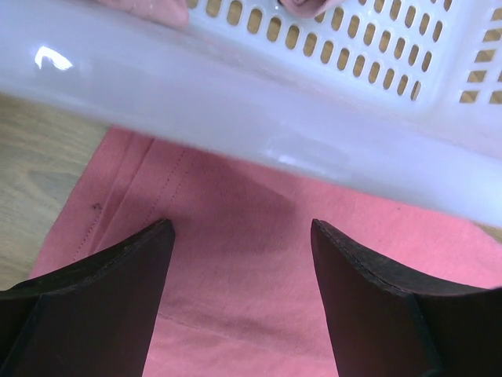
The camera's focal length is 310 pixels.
is the claw on the left of the white basket at (373, 97)? Reply YES or NO. -> YES
which way does the cloth at (241, 313) move in the image to get to the white basket at (373, 97), up or down? -> up
The white basket at (373, 97) stays put; if you carried the cloth at (241, 313) there, would you move it right or left across the image? -> right
